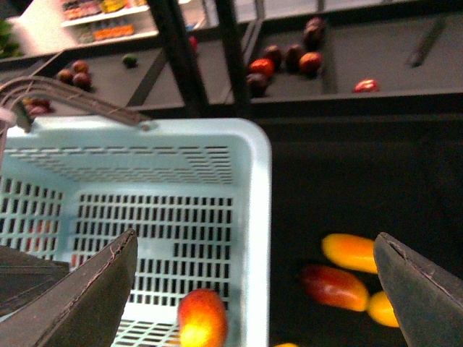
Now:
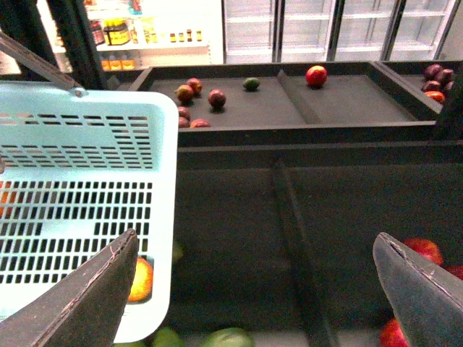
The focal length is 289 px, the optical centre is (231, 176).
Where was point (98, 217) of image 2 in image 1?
[175, 237]
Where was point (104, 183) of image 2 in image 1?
[180, 198]
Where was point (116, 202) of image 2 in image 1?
[194, 220]
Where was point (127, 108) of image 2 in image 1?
[203, 139]
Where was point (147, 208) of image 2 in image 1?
[228, 229]
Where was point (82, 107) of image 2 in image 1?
[152, 140]
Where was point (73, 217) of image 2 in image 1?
[151, 235]
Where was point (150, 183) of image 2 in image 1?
[229, 199]
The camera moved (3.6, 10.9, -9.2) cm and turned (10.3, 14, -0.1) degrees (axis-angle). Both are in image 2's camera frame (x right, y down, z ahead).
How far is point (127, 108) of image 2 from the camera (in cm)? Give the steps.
Same point in image 1: (203, 139)
Lens distortion: small
With the camera's turn undone = (203, 139) rotated by (-10.3, -14, 0.1) degrees = (129, 191)
Disparity in y = 191 - 108 = 83 px
Pixels from centre = 191 - 176 = 15 px
Depth = (focal length * move down - pixels from centre * move ahead) / disparity = (289 * 10.9 - 15 * (-9.2)) / 83 = (3150.1 - (-138)) / 83 = 3288.1 / 83 = 39.6 cm
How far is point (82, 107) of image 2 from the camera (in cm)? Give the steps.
Same point in image 1: (152, 140)
Lens distortion: small
With the camera's turn undone = (152, 140) rotated by (-10.3, -14, 0.1) degrees = (70, 191)
Disparity in y = 191 - 107 = 84 px
Pixels from centre = 191 - 176 = 15 px
Depth = (focal length * move down - pixels from centre * move ahead) / disparity = (289 * 10.9 - 15 * (-9.2)) / 84 = (3150.1 - (-138)) / 84 = 3288.1 / 84 = 39.1 cm
